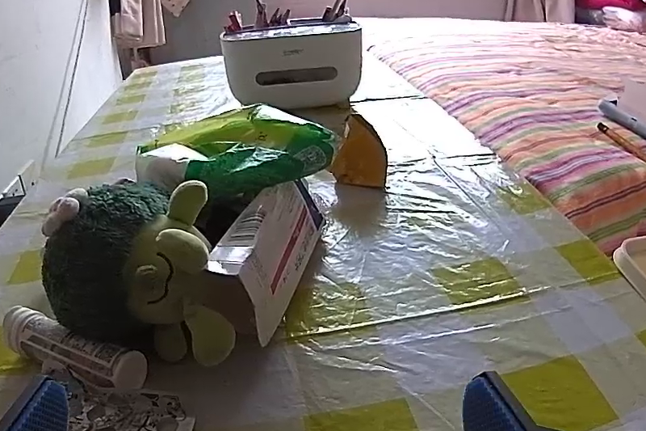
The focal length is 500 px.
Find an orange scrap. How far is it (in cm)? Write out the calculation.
Location: (360, 157)
Edge pixels: (354, 186), (374, 127)
Apparent span = √((374 - 354)² + (186 - 127)²) = 62 px
Physical span ≈ 6.1 cm
Depth = focal length × physical span / apparent span = 500 × 6.1 / 62 = 49.2 cm
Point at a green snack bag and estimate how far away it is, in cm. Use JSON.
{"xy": [241, 145], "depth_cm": 34.6}
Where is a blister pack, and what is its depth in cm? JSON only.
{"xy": [132, 424], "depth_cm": 25.0}
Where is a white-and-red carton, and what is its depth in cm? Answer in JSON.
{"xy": [270, 254], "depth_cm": 29.1}
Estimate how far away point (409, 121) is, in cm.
63.0
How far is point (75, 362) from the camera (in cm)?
26.9
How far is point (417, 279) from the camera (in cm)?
34.2
